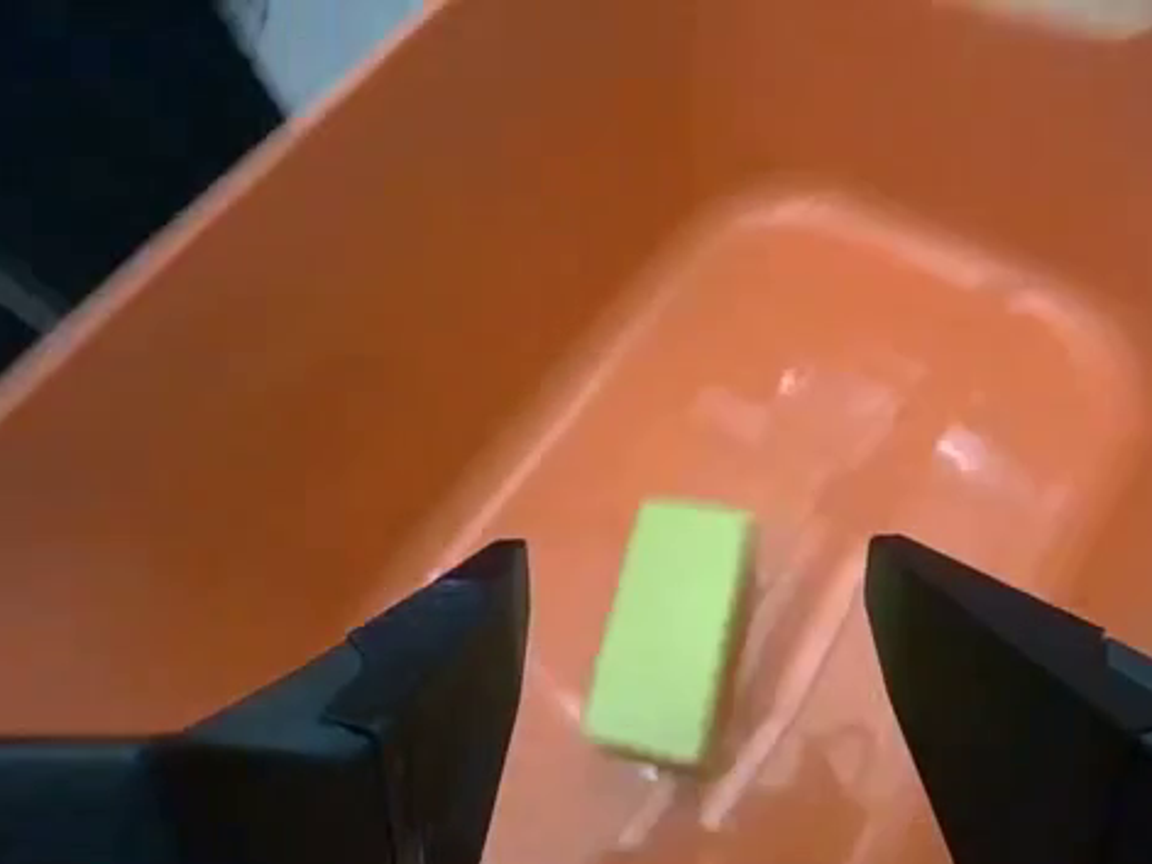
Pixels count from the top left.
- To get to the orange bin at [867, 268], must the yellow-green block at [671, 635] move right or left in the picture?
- Right
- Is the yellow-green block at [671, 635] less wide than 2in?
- Yes
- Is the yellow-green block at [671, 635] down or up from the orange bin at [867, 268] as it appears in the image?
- Down
